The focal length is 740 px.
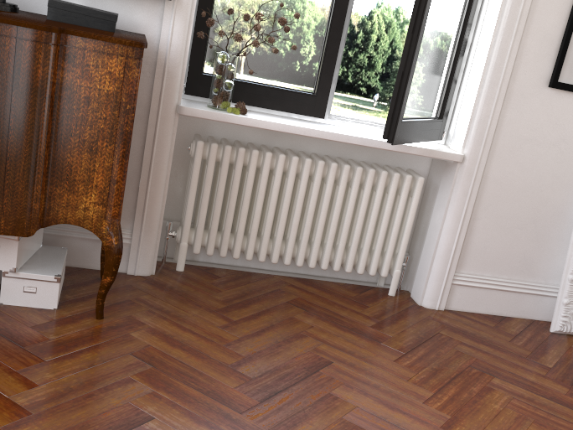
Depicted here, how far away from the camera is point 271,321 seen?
3.62 metres

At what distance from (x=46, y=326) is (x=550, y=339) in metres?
2.74

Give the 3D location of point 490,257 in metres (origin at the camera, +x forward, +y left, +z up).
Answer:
(4.27, -1.18, -0.25)

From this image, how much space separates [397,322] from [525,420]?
976 millimetres

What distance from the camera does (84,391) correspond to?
8.71 feet

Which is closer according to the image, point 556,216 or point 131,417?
point 131,417

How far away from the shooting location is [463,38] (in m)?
4.06

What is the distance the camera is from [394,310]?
4.11 meters

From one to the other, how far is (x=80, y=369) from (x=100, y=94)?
42.4 inches

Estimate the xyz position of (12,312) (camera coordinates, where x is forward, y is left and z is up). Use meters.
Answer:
(3.16, 1.17, -0.42)

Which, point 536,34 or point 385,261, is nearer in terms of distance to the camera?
point 536,34

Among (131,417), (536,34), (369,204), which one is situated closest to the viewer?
(131,417)

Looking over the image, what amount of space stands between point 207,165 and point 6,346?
1.48 meters

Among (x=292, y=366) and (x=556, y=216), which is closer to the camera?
(x=292, y=366)

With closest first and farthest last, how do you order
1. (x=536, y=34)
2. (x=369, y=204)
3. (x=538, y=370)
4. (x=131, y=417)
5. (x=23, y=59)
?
(x=131, y=417) < (x=23, y=59) < (x=538, y=370) < (x=536, y=34) < (x=369, y=204)

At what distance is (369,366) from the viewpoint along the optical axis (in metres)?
3.34

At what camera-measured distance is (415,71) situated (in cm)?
366

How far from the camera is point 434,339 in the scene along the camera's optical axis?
3.82 m

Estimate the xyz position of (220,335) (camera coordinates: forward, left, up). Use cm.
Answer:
(335, 30, -55)

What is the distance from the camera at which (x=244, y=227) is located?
405cm

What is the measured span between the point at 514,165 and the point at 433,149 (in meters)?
0.51

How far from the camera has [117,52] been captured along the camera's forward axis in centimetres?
294

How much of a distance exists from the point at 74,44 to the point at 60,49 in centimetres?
6
